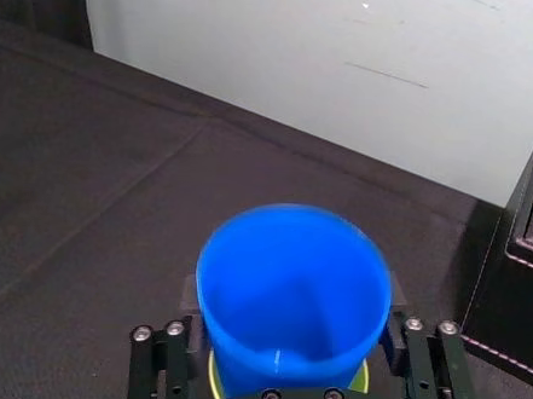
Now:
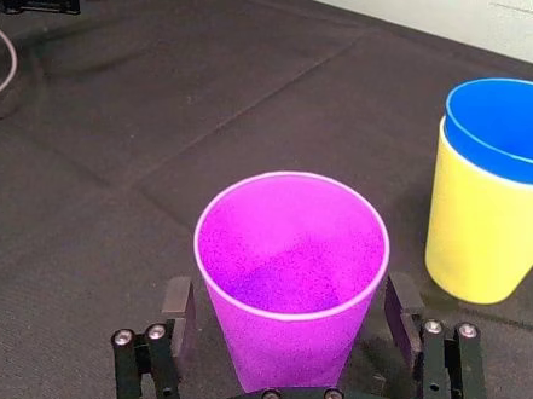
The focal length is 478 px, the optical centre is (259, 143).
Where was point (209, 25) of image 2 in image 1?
[40, 117]
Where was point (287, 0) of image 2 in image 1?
[132, 78]
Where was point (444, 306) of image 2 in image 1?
out of view
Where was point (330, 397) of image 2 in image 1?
on the gripper
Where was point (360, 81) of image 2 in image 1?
[194, 191]
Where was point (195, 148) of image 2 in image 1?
out of view
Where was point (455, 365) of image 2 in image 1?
on the gripper
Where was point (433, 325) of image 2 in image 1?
on the gripper
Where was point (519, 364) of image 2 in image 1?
out of view
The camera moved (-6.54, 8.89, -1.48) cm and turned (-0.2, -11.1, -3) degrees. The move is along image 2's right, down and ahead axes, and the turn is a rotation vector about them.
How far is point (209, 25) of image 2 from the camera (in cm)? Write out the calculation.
In image 1: (40, 117)
Lens distortion: small
Without the rotation = (40, 117) rotated by (0.2, 11.1, 3) degrees = (146, 109)
Shift in y = 109 - 25 = 84 px
Pixels from centre = 109 - 143 = -34 px
Depth = (focal length × move down - pixels from centre × move ahead) / shift = (478 × 8.89 - (-34) × (-1.48)) / 84 = (4249.42 - 50.32) / 84 = 4199.1 / 84 = 50.0 cm
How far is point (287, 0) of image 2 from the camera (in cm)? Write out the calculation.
In image 1: (132, 78)
Lens distortion: small
Without the rotation = (132, 78) rotated by (0.2, 11.1, 3) degrees = (231, 74)
Shift in y = 74 - 0 = 74 px
Pixels from centre = 74 - 143 = -69 px
Depth = (focal length × move down - pixels from centre × move ahead) / shift = (478 × 8.89 - (-69) × (-1.48)) / 74 = (4249.42 - 102.12) / 74 = 4147.3 / 74 = 56.0 cm
